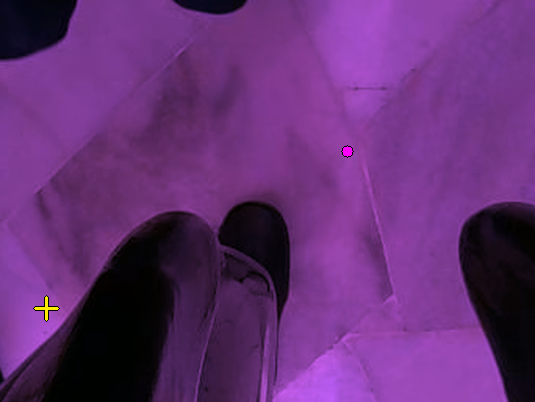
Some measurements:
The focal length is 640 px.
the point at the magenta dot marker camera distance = 625mm.
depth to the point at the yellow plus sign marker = 658mm.
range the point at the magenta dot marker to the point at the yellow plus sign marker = 353mm.
